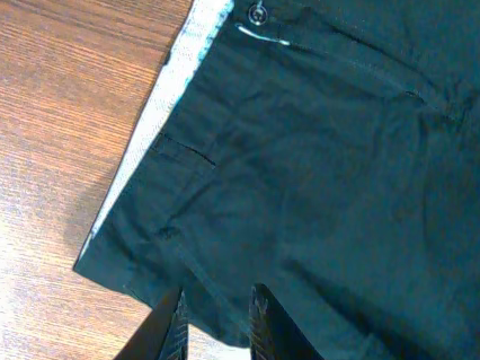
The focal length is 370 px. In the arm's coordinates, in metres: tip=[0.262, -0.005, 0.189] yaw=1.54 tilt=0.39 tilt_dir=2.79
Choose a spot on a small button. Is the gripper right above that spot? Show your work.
Small button: pixel (256, 12)
Where the gripper would land: (188, 195)
Error right in the image ~ 0.053 m
Error up in the image ~ 0.144 m
Image right, in the arm's axes = (cos(yaw), sin(yaw)) = (cos(1.54), sin(1.54)) = (0.031, 1.000)
Image up, in the arm's axes = (-sin(yaw), cos(yaw)) = (-1.000, 0.031)
Move = error right * image right + error up * image up = 0.053 * (0.031, 1.000) + 0.144 * (-1.000, 0.031) = (-0.142, 0.057) m
Target = tip + move = (0.262, -0.005) + (-0.142, 0.057) = (0.120, 0.052) m
Length of the move = sqrt((-0.142)**2 + 0.057**2) = 0.153 m
Lined up (within 0.02 m)? 0.153 >= 0.02, so no
